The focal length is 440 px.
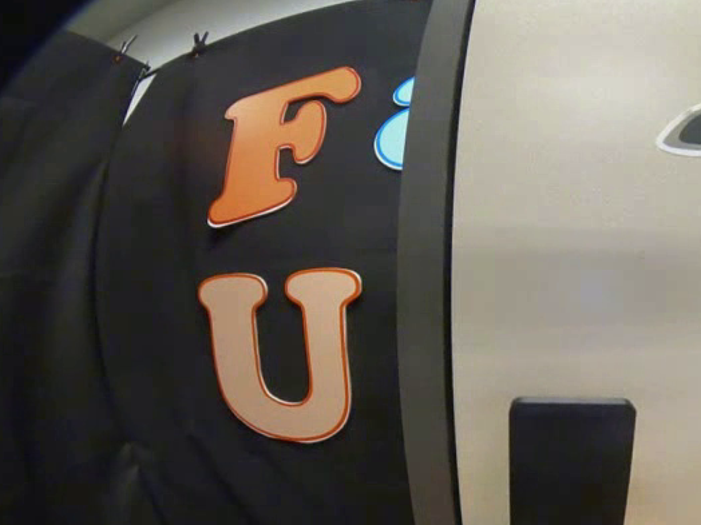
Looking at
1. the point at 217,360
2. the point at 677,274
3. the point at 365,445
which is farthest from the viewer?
the point at 217,360

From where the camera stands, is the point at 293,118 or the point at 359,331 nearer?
the point at 359,331

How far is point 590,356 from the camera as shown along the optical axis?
0.362 ft

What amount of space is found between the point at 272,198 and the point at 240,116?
242 millimetres

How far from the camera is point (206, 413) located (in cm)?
71.1

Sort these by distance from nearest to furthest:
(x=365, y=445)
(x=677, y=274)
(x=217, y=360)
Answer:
(x=677, y=274) < (x=365, y=445) < (x=217, y=360)

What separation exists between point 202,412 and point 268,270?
303mm

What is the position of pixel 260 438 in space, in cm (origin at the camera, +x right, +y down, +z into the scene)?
(-16.9, 30.4, 66.1)

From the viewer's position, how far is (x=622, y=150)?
0.115 m

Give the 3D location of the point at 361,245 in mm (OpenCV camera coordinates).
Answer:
(15, -28, 626)

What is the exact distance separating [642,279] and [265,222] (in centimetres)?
64.1

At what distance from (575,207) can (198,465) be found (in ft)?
2.682

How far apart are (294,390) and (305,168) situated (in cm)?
38.3

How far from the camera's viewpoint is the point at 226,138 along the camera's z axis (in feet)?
2.586

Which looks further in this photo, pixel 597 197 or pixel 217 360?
pixel 217 360

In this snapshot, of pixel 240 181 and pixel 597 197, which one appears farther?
pixel 240 181

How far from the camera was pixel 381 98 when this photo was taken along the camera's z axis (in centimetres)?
67.9

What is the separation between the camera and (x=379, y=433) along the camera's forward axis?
579 mm

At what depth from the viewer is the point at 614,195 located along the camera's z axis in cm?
11.4

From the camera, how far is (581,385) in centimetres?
11.0

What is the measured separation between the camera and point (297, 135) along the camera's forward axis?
0.719 m

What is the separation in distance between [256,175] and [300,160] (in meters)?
0.085

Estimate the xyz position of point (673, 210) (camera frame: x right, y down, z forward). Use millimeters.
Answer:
(92, -23, 105)
